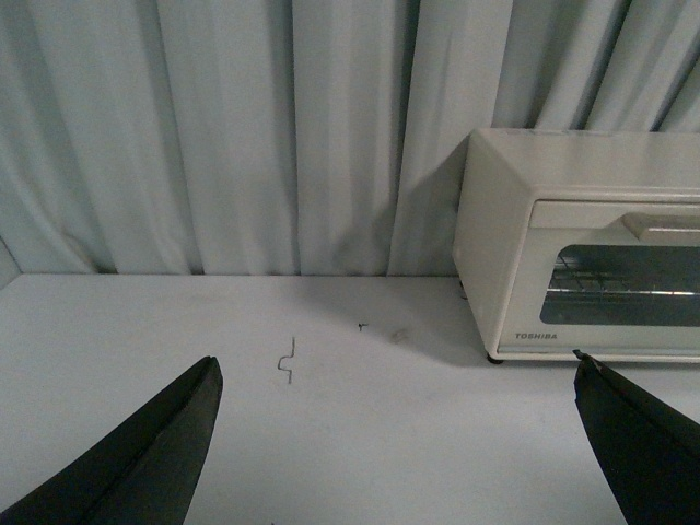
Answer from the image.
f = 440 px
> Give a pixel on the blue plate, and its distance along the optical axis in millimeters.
not in the image
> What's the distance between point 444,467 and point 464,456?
about 22 mm
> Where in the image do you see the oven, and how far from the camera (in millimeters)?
580,241, 361 mm
